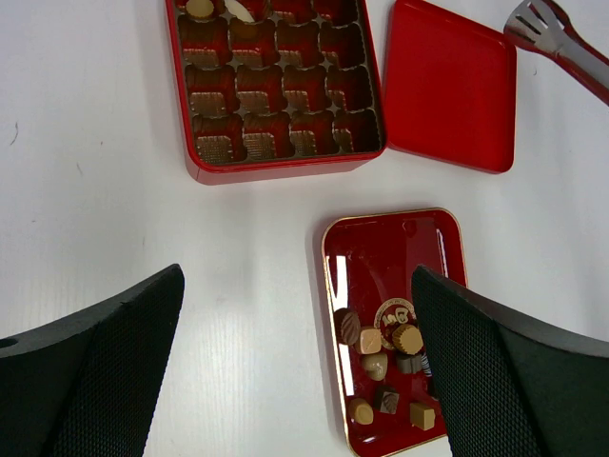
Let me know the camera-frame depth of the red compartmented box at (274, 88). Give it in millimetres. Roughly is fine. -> ~358 mm
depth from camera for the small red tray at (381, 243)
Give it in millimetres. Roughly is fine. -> ~401 mm
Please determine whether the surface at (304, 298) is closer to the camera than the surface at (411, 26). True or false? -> true
